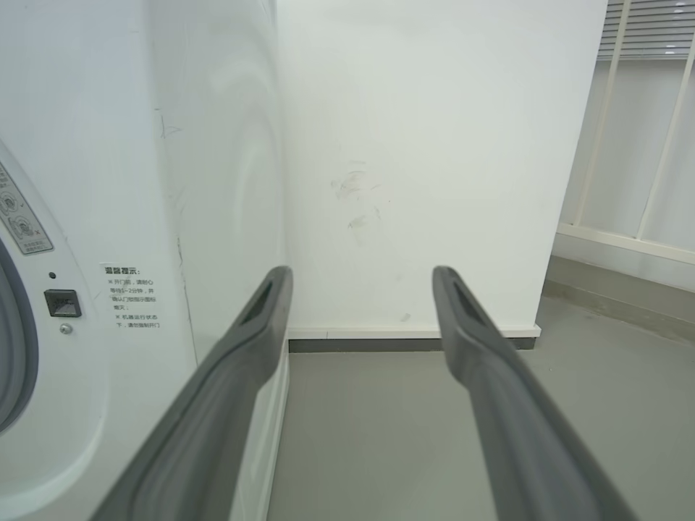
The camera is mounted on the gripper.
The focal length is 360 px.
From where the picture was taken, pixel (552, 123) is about 31.5 inches away.
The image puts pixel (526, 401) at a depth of 2.7 inches.
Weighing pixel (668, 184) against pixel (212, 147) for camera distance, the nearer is pixel (212, 147).
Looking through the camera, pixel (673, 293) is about 50.3 inches away.
